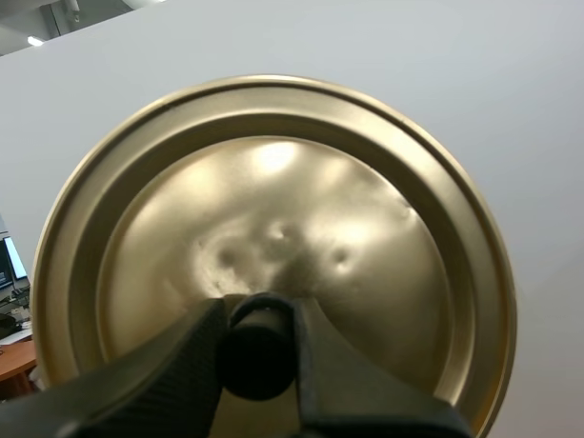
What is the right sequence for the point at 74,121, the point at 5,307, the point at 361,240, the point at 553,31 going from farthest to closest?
1. the point at 5,307
2. the point at 74,121
3. the point at 553,31
4. the point at 361,240

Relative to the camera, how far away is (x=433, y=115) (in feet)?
1.526

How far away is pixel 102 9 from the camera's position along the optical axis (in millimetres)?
2863

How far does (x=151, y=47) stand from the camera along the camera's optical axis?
48.4 cm

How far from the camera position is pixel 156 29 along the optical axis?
0.479 m

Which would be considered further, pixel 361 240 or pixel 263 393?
pixel 361 240

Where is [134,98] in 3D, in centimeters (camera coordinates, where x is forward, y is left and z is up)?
(49.6, 20.9, 16.1)

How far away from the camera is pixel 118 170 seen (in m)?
0.149

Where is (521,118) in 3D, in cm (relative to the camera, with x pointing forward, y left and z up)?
(45.3, -28.7, 12.6)

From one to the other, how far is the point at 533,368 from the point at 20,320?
108.44 inches

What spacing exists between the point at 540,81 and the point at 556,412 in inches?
18.02

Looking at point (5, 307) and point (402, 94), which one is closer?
point (402, 94)

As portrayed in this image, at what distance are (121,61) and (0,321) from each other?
92.93 inches

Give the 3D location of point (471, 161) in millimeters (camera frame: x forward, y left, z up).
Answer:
(470, -231, 74)

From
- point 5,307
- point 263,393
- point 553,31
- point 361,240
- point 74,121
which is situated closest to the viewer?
point 263,393

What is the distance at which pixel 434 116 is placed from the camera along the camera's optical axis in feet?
1.526

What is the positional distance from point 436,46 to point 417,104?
72 millimetres

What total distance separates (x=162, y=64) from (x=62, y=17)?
3247 mm

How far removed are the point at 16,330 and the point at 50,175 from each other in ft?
7.438

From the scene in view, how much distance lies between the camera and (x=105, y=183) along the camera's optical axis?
0.490ft

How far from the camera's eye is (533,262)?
48.4 cm

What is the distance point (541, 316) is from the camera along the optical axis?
49.5 cm
